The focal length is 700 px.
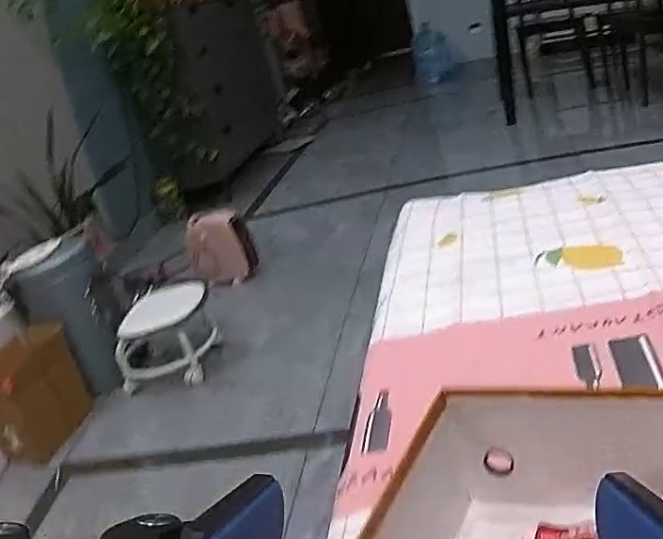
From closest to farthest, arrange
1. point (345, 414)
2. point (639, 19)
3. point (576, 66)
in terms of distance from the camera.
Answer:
point (345, 414) < point (639, 19) < point (576, 66)

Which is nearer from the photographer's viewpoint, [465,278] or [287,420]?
[465,278]

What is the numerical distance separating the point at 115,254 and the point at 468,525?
8.195 feet

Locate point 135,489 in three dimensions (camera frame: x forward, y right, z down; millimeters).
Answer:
(1357, -412, 440)

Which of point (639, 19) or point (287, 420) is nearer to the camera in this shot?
point (287, 420)

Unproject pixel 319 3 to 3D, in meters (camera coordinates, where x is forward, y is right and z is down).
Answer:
(5.706, -0.156, -2.265)

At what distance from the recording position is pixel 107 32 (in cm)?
274.1

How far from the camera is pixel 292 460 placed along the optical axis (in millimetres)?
1308

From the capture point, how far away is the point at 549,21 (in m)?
3.772

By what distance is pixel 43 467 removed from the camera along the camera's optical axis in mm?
1525

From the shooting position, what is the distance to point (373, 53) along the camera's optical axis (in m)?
5.679

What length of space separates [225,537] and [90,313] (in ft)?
5.626

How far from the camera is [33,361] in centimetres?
157.0

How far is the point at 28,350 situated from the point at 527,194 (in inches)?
47.09

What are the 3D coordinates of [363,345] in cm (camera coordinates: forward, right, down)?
(165.2, 7.5, 17.9)

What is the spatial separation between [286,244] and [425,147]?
3.736 feet

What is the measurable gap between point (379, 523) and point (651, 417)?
0.188m

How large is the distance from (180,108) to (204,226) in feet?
3.550

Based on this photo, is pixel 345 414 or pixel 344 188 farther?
pixel 344 188

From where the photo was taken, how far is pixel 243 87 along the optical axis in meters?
3.693

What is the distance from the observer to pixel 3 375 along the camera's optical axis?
4.983ft

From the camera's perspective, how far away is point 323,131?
4268mm

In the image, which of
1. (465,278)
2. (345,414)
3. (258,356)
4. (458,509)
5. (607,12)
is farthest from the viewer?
(607,12)
